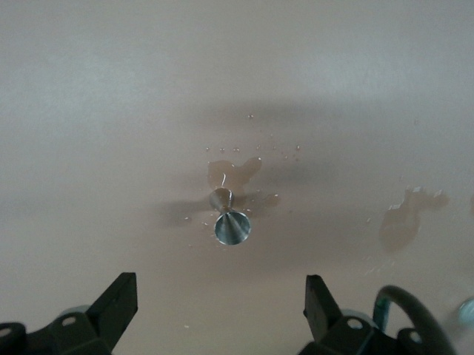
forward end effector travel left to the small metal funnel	217 mm
